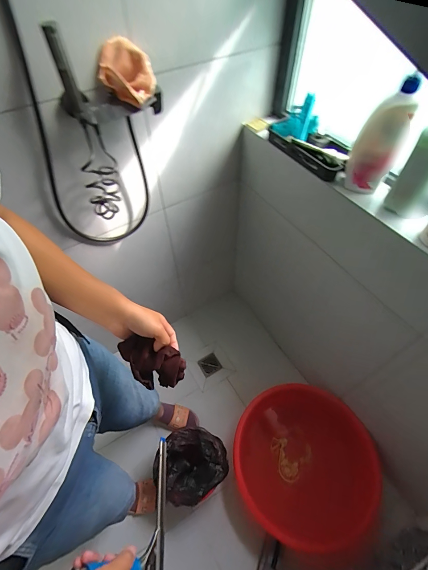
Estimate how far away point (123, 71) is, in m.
0.583
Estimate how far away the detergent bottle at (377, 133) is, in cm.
64.7
